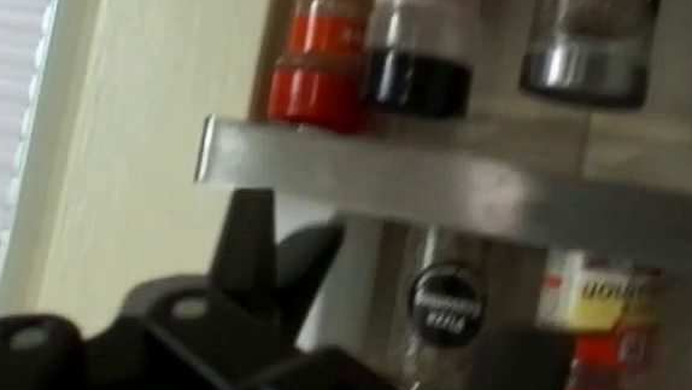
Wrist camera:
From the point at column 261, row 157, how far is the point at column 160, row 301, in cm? 20.6 cm.
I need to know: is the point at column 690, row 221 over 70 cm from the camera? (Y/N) N.
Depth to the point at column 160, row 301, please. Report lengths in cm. 11.7 cm.
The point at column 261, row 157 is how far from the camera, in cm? 32.1 cm.
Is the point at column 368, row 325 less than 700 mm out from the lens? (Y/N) Y.
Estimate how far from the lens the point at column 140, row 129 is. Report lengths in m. 0.408 m.
